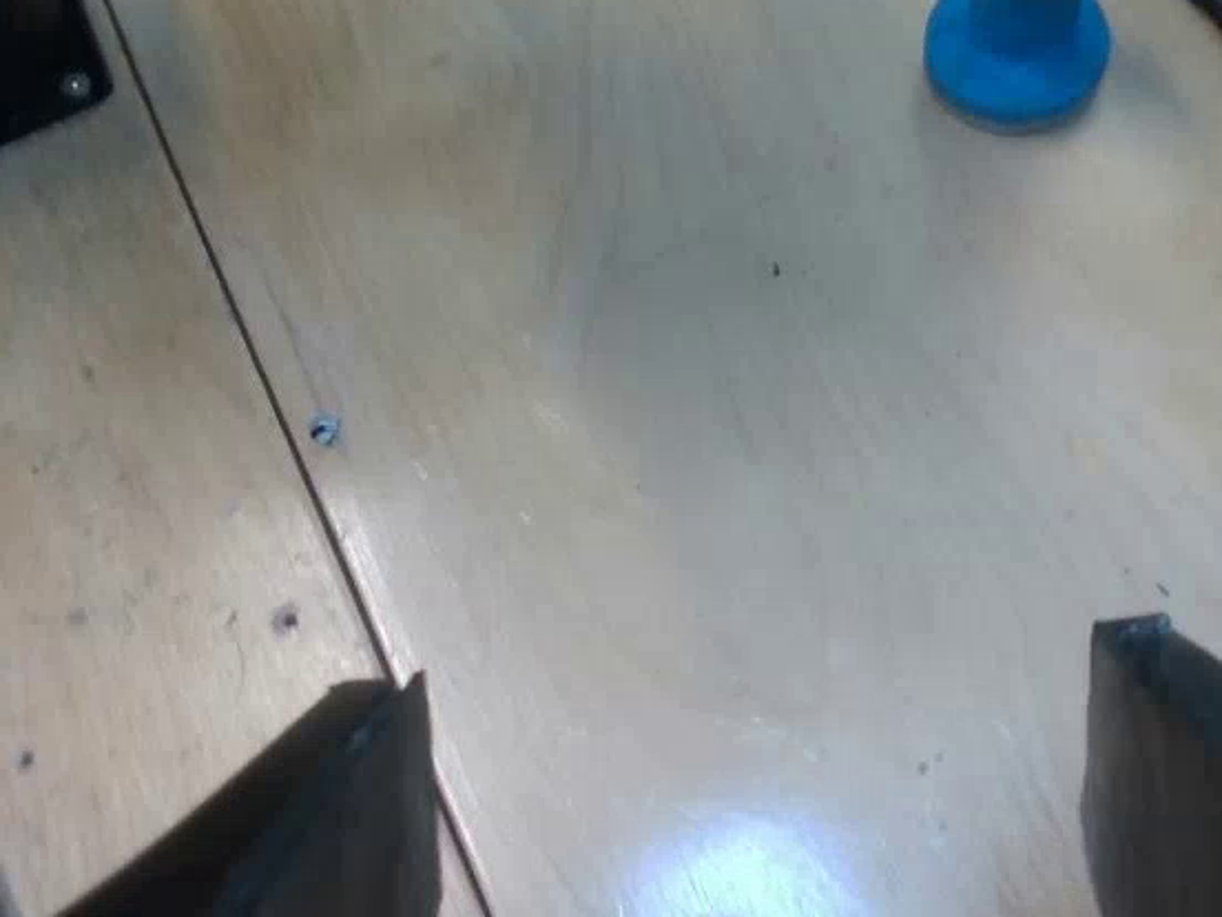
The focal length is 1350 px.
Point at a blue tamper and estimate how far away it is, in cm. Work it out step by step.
Pixel: (1019, 23)
Opposite edges: (930, 11), (1101, 11)
Size in pixels = 1101 − 930 = 171 px
Real size ≈ 4.6 cm
Depth = focal length × real size ÷ size in pixels = 1350 × 4.6 ÷ 171 = 36.3 cm
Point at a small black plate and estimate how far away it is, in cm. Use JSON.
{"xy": [45, 34], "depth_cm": 40.7}
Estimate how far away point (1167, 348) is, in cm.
35.3
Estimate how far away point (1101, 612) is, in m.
0.33
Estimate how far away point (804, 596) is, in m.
0.34
